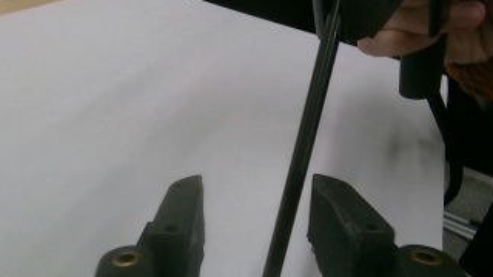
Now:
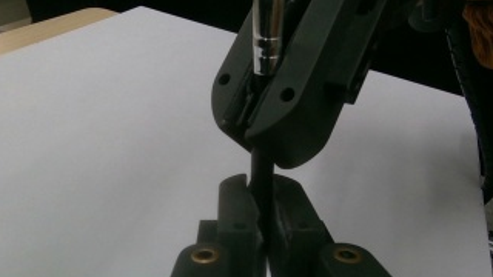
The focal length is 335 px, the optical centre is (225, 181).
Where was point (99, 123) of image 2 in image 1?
[96, 78]
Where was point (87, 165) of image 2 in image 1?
[84, 111]
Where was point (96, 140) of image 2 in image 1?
[93, 92]
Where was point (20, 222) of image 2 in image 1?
[23, 152]
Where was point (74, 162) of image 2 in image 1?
[72, 108]
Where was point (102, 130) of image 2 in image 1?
[99, 83]
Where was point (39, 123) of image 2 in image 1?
[40, 75]
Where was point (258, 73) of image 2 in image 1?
moved
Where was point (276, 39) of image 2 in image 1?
moved
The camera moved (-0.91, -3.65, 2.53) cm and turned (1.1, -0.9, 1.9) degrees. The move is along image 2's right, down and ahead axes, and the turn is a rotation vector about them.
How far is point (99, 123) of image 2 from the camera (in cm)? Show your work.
Same point in image 1: (96, 78)
Lens distortion: small
Corrected for the turn = (96, 78) rotated by (-1.1, 0.9, -1.9) degrees = (100, 90)
Disparity in y = 90 − 123 = -33 px
Pixels from centre = 90 − 181 = -91 px
Depth = (focal length × move down − pixels from centre × move ahead) ÷ disparity = (335 × (-3.65) − (-91) × 2.53) ÷ (-33) = (-1222.75 − (-230.23)) ÷ (-33) = -992.52 ÷ (-33) = 30.1 cm
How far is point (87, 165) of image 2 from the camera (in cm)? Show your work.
Same point in image 1: (84, 111)
Lens distortion: small
Corrected for the turn = (84, 111) rotated by (-1.1, 0.9, -1.9) degrees = (89, 123)
Disparity in y = 123 − 165 = -42 px
Pixels from centre = 123 − 181 = -58 px
Depth = (focal length × move down − pixels from centre × move ahead) ÷ disparity = (335 × (-3.65) − (-58) × 2.53) ÷ (-42) = (-1222.75 − (-146.74)) ÷ (-42) = -1076.01 ÷ (-42) = 25.6 cm
